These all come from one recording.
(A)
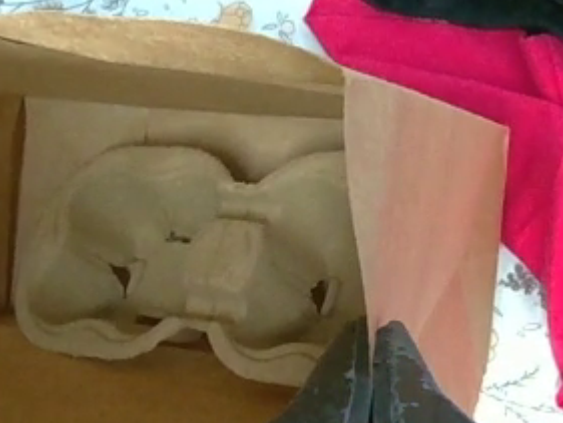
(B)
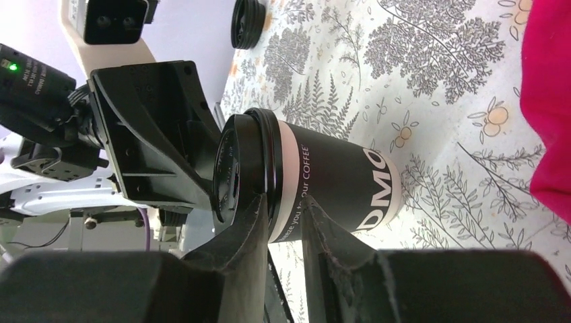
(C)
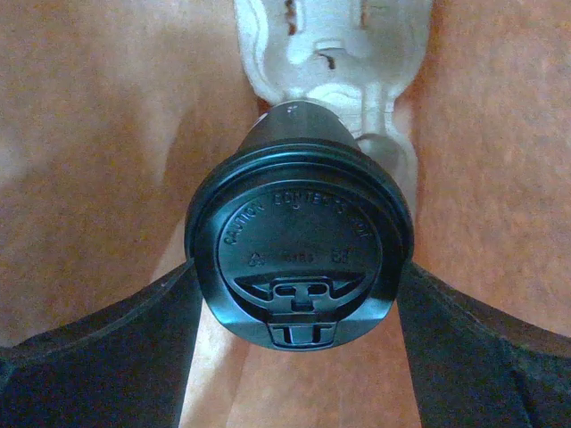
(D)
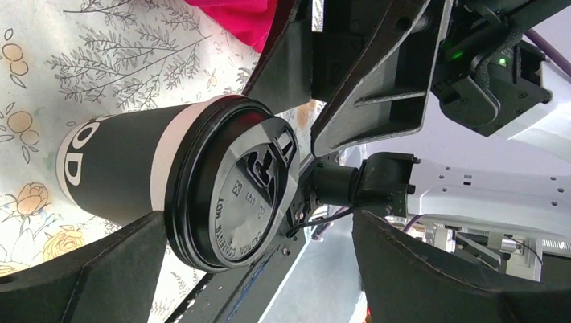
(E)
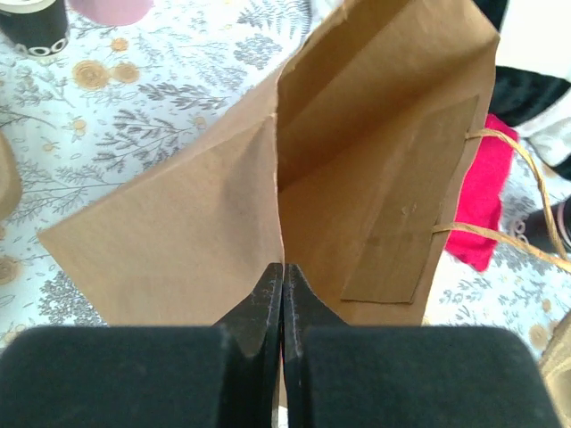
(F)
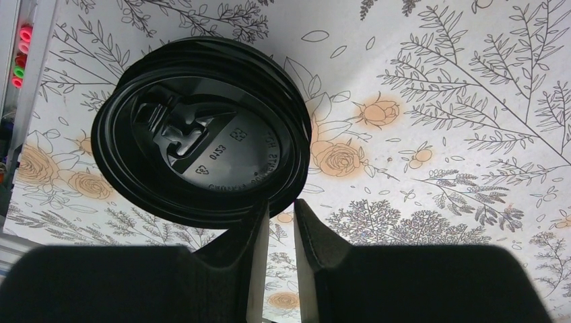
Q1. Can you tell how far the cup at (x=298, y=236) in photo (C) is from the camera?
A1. 130 millimeters

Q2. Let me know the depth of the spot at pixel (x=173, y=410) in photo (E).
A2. 30 millimeters

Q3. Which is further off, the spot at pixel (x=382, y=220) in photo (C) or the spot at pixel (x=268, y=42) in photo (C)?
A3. the spot at pixel (x=268, y=42) in photo (C)

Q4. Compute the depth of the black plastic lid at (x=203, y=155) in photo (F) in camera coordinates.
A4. 143 millimeters

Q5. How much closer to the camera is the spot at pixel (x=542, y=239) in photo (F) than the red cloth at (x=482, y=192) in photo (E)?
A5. 340 millimeters

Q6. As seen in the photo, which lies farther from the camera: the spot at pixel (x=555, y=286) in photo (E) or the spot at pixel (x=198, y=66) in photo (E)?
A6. the spot at pixel (x=555, y=286) in photo (E)

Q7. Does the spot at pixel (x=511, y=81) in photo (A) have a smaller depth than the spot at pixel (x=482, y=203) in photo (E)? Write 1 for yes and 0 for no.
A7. 1

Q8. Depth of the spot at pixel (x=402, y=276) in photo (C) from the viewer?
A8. 131 millimeters

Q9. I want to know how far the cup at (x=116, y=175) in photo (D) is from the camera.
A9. 163 millimeters

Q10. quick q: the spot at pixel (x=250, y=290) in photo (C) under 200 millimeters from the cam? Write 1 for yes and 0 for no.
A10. 1

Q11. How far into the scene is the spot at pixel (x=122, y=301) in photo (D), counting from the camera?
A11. 97 millimeters

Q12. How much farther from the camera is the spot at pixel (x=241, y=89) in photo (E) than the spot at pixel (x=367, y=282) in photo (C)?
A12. 386 millimeters

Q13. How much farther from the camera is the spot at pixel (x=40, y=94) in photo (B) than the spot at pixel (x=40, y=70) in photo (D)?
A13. 43 millimeters

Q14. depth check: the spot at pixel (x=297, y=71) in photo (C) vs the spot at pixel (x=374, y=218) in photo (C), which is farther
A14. the spot at pixel (x=297, y=71) in photo (C)

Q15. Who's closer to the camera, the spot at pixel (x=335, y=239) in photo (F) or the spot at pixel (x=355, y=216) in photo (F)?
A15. the spot at pixel (x=335, y=239) in photo (F)

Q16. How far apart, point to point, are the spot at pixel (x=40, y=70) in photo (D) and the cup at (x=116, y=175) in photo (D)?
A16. 87 millimeters

